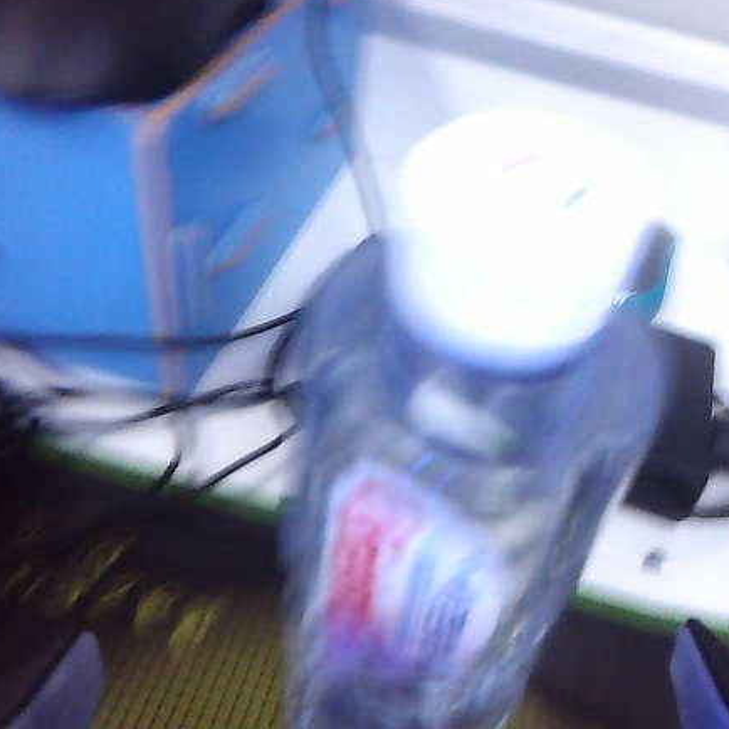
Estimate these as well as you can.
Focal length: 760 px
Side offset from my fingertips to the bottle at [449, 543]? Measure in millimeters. right: 7
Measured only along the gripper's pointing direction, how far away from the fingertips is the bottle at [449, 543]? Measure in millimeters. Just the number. 15
